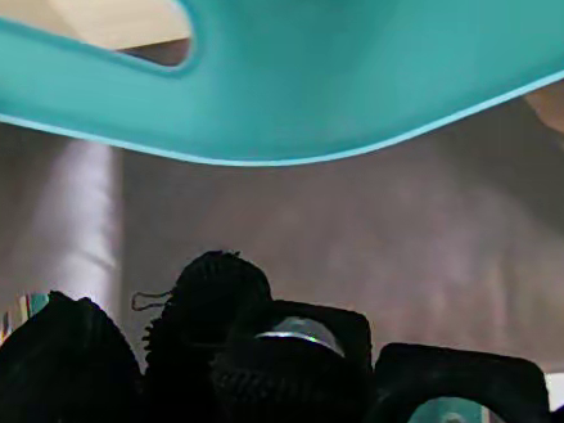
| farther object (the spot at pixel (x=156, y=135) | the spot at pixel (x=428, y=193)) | The spot at pixel (x=428, y=193) |
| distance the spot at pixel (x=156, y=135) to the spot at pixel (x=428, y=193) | 20.4 cm |
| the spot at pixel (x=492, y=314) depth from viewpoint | 34.5 cm |
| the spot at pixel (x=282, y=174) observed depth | 38.8 cm |
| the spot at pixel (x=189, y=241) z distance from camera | 38.8 cm |
